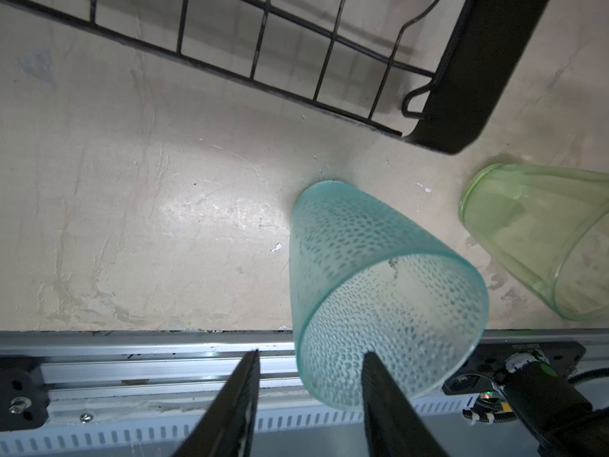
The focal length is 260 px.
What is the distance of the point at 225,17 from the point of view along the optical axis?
0.455 ft

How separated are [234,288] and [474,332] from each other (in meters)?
0.17

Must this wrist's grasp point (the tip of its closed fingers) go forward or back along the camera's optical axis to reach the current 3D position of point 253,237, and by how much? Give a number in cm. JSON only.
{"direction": "forward", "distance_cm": 10.3}

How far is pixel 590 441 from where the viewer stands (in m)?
0.22

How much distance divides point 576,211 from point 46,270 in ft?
1.10

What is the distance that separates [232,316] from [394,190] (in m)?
0.17

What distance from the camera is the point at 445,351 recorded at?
119 mm

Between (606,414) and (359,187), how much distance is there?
291mm

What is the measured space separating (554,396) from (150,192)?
0.40 metres

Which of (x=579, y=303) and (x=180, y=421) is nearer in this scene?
(x=579, y=303)

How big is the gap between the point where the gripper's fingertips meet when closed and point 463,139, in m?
0.12

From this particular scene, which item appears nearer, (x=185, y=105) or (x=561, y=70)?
(x=185, y=105)

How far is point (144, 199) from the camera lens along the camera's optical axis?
0.17m

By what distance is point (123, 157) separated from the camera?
6.39 inches

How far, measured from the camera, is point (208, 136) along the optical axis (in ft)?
0.54

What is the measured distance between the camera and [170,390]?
25.1 cm

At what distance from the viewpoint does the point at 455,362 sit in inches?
4.53

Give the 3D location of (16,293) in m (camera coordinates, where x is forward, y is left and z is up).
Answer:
(0.189, 0.206, -0.043)

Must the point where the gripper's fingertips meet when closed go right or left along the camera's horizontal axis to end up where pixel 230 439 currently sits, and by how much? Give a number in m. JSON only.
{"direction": "left", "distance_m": 0.018}

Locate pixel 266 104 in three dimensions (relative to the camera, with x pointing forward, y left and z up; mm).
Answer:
(161, 24, 74)

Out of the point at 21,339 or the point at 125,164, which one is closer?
the point at 125,164

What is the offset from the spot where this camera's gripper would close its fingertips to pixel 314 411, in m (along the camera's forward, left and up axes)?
(0.204, -0.010, -0.148)

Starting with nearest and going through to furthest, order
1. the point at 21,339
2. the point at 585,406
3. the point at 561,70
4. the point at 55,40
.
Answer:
the point at 55,40 → the point at 561,70 → the point at 21,339 → the point at 585,406

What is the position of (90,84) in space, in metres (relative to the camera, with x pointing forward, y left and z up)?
(0.144, 0.120, 0.076)

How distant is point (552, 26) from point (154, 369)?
40.2cm

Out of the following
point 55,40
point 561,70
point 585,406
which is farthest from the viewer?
point 585,406

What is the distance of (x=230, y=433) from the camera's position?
0.195 feet
